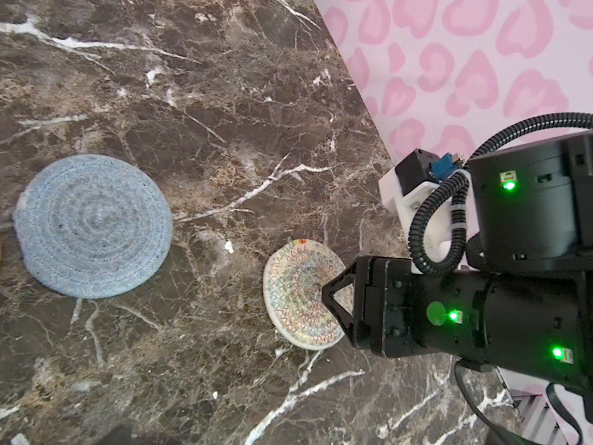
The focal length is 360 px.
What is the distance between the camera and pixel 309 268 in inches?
14.49

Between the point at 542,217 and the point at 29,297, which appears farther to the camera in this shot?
the point at 29,297

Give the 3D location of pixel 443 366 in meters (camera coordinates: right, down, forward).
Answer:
(0.180, 0.165, 0.431)

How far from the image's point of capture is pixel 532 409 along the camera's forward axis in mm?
506

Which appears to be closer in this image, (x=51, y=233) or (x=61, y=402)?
(x=61, y=402)

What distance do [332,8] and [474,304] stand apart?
1.844 feet

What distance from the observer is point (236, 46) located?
1.431ft

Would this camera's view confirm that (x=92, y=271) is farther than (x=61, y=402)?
Yes

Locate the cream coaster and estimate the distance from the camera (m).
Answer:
[303, 303], 0.350 m

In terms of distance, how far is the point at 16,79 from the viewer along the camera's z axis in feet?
0.965

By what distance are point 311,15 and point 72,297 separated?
471 mm

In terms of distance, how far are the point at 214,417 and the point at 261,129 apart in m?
0.273

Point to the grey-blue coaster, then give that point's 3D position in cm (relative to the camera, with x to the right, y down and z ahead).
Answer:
(93, 234), at (-15.2, 0.9, 27.5)

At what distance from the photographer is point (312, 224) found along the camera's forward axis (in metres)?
0.400

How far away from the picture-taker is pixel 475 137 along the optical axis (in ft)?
1.678

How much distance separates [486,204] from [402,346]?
11.4cm

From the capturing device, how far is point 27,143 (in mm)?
281

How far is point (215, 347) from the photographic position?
0.297 metres

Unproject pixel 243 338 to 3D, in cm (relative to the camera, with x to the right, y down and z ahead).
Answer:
(-4.6, 9.5, 31.2)
